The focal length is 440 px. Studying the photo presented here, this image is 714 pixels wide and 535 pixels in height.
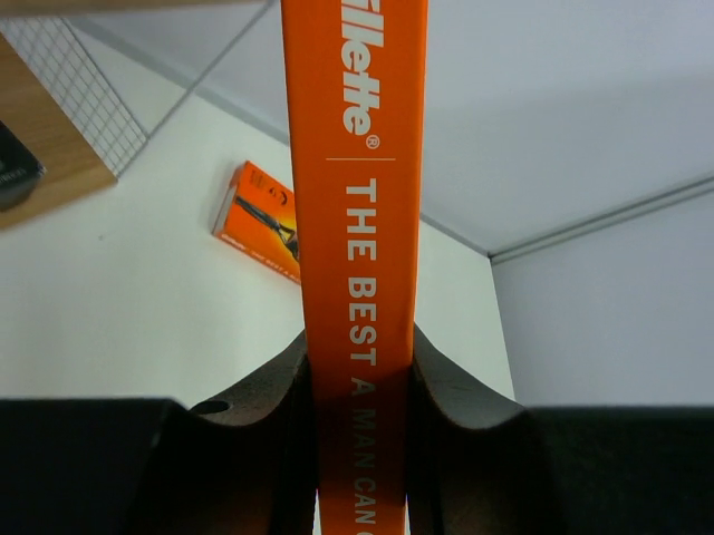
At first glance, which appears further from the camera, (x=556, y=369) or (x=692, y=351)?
(x=556, y=369)

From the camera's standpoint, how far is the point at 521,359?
942 millimetres

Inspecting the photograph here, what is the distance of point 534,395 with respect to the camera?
90.5 cm

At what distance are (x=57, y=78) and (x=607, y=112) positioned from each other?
0.660 meters

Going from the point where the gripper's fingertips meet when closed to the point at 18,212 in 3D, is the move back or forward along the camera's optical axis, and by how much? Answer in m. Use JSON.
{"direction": "forward", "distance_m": 0.171}

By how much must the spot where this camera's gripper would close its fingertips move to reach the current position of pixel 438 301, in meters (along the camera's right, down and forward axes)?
(0.133, 0.038, 0.613)

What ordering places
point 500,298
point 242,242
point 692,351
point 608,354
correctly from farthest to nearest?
point 500,298 → point 608,354 → point 692,351 → point 242,242

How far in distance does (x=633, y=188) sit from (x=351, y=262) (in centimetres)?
89.0

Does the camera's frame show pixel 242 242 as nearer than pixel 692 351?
Yes

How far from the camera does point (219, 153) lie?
0.496 m

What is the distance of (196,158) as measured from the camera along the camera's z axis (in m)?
0.471

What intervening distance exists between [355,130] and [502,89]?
21.94 inches

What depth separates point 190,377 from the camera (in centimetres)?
39.2

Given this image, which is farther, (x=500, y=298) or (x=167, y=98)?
(x=500, y=298)

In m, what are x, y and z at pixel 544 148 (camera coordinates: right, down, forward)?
(0.285, -0.189, 0.682)

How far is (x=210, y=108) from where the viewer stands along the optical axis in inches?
19.93

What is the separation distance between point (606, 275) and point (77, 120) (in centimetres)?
89.6

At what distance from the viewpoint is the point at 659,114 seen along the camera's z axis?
0.624 metres

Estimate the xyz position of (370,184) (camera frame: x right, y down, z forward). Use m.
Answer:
(0.001, -0.016, 0.083)

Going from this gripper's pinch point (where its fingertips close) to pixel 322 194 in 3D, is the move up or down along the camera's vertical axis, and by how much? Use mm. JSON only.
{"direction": "up", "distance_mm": 33}

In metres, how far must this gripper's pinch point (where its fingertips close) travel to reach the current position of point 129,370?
0.287

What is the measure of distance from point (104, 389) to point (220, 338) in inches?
4.39

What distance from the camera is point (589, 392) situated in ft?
2.739

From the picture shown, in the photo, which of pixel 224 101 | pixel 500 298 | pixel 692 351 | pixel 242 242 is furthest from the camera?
pixel 500 298

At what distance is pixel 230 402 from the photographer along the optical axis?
77mm

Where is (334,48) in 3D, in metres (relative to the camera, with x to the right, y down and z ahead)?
(-0.005, -0.038, 0.074)

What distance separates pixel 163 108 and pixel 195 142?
45 millimetres
